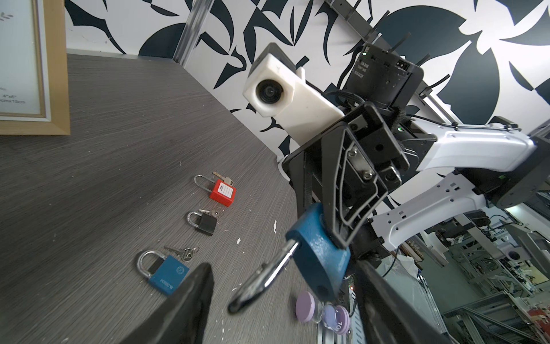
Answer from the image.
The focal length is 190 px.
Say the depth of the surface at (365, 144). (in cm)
It's 15.7 centimeters away.
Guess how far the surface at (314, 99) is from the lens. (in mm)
The camera is 157 millimeters from the surface at (314, 99).
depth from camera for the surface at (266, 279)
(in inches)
I'd estimate 3.1 inches.
